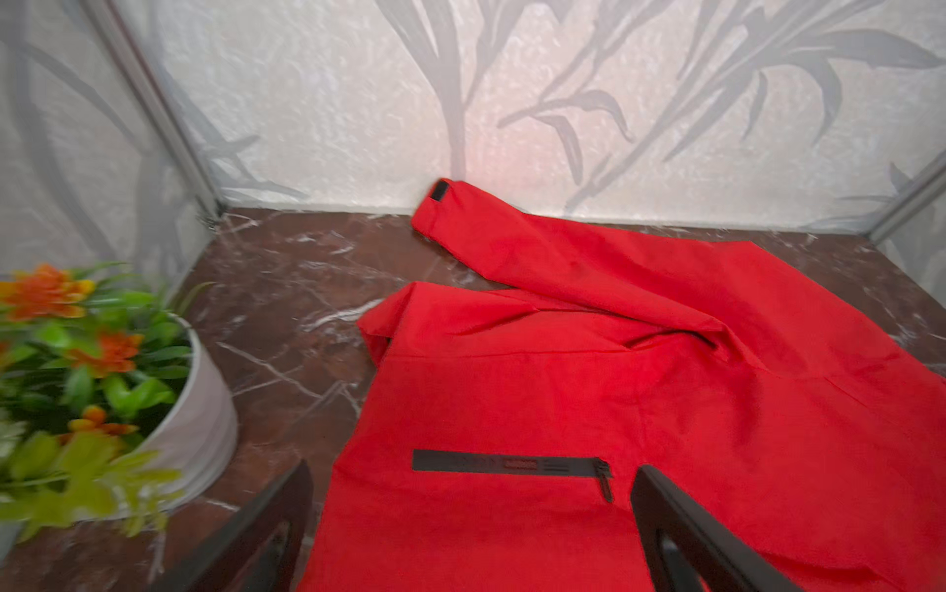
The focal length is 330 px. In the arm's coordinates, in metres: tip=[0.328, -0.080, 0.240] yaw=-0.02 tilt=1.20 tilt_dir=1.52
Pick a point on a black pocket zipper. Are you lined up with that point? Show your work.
Black pocket zipper: at (511, 464)
Spot straight below the gripper: (446, 566)
Offset right in the picture ≈ 0.055 m
Offset up in the picture ≈ 0.068 m
Picture right, in the arm's axes = (cos(yaw), sin(yaw)) = (cos(-0.02), sin(-0.02)) = (1.000, -0.020)
Picture up, in the arm's axes = (-sin(yaw), cos(yaw)) = (0.020, 1.000)
Move = offset right × picture right + offset up × picture up = 0.055 × (1.000, -0.020) + 0.068 × (0.020, 1.000) = (0.056, 0.067) m
Target = tip + move = (0.328, -0.080) + (0.056, 0.067) = (0.384, -0.013) m
Length of the move = √(0.056² + 0.067²) = 0.087 m
Lined up (within 0.02 m)? 0.087 ≥ 0.02, so no
